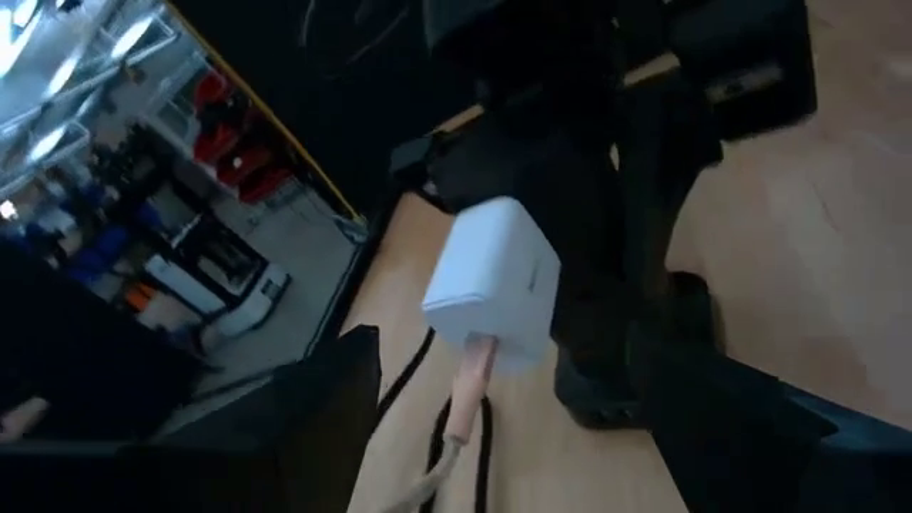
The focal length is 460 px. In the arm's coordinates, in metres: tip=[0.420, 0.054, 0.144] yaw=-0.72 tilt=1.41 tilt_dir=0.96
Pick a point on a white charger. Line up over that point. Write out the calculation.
White charger: pixel (490, 285)
Spot straight below the gripper: below the picture
Offset right in the picture ≈ -0.003 m
Offset up in the picture ≈ 0.029 m
Picture right, in the arm's axes = (cos(yaw), sin(yaw)) = (cos(-0.72), sin(-0.72)) = (0.752, -0.659)
Picture up, in the arm's axes = (-sin(yaw), cos(yaw)) = (0.659, 0.752)
Move = offset right * picture right + offset up * picture up = -0.003 * (0.752, -0.659) + 0.029 * (0.659, 0.752) = (0.017, 0.024) m
Goal = tip + move = (0.420, 0.054) + (0.017, 0.024) = (0.437, 0.078) m
Length of the move = sqrt(0.017^2 + 0.024^2) = 0.029 m
Lined up before the move (within 0.02 m)? 0.029 >= 0.02, so no
